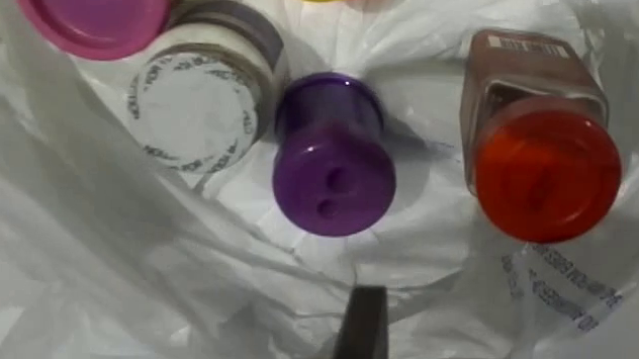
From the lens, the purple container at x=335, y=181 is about 27.2 centimetres away.
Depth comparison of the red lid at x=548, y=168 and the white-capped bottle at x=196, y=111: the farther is the white-capped bottle.
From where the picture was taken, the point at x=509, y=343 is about 25.5 centimetres away.
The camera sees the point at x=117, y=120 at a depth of 32.0 centimetres.
